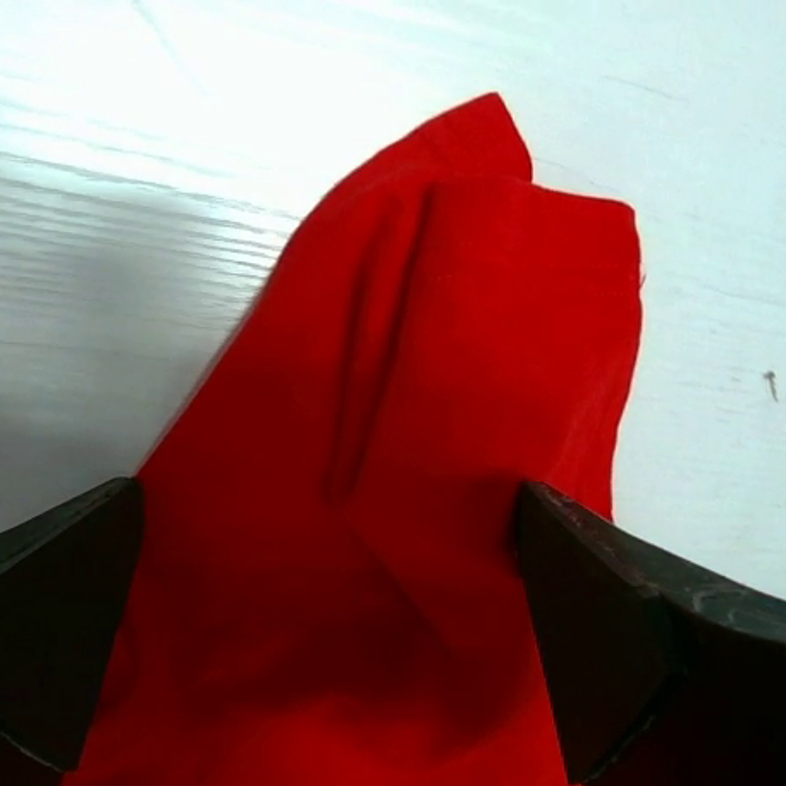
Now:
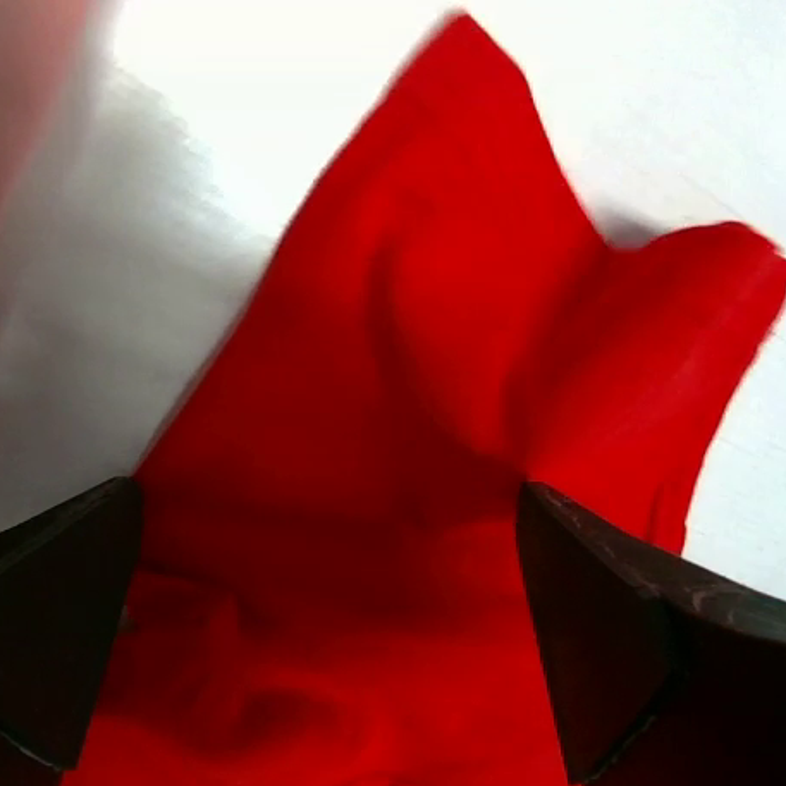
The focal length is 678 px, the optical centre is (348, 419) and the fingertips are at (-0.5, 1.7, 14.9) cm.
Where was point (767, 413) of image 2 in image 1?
[666, 352]
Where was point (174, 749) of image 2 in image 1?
out of view
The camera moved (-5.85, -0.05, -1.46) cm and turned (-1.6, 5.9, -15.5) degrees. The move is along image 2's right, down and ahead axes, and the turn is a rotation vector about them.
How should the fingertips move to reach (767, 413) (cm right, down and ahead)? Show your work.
In image 1: (666, 352)
Lens distortion: small
Without the rotation = (666, 352) rotated by (1.6, -5.9, 15.5) degrees = (594, 411)
Parallax in x = 594 - 767 = -173 px
Pixels from centre = 594 - 348 = 246 px
Depth = (focal length * move right - pixels from centre * move ahead) / parallax = (678 * (-5.85) - 246 * (-1.46)) / (-173) = (-3966.3 - (-359.16)) / (-173) = -3607.14 / (-173) = 20.9 cm
Right of the camera: about 13.1 cm
Down from the camera: about -0.2 cm
From the fingertips = (right, down, depth) - fingertips = (13.1, -0.2, 20.9) - (-0.5, 1.7, 14.9) = (13.6, -1.9, 6.0) cm
Would the fingertips close on that exact spot? no
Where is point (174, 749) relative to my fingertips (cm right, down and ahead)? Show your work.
In image 1: out of view, so can't triangulate
Depth: about 15.5 cm
Right of the camera = (x - centre x) * depth / focal length = (174 - 348) * 15.5 / 678 = -4.0 cm
Down from the camera = (y - centre y) * depth / focal length = (749 - 419) * 15.5 / 678 = 7.5 cm
From the fingertips = (right, down, depth) - fingertips = (-4.0, 7.5, 15.5) - (-0.5, 1.7, 14.9) = (-3.5, 5.8, 0.6) cm
Would the fingertips close on that exact spot? no
